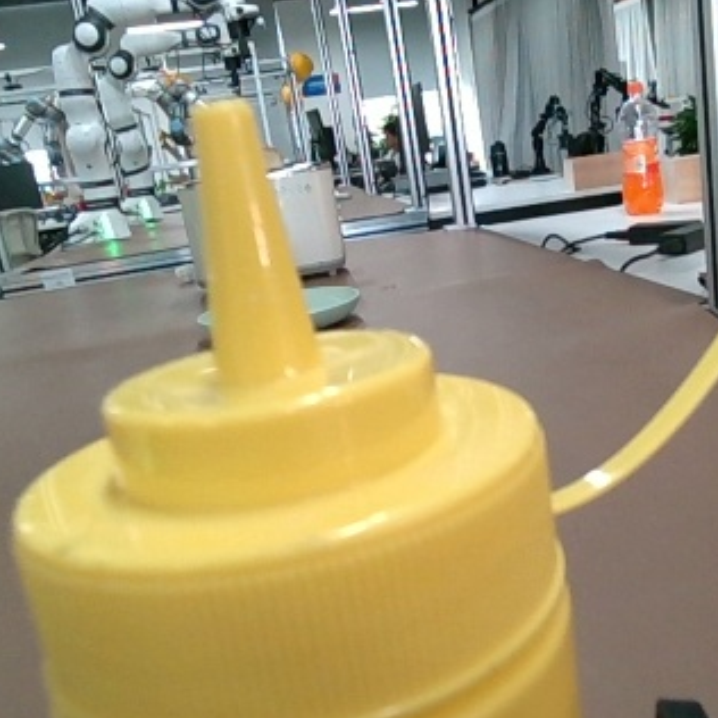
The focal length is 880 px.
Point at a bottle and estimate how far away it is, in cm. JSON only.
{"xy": [298, 589], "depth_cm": 8.5}
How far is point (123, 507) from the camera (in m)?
0.094
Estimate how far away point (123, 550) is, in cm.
8.7
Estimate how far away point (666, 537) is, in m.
0.420
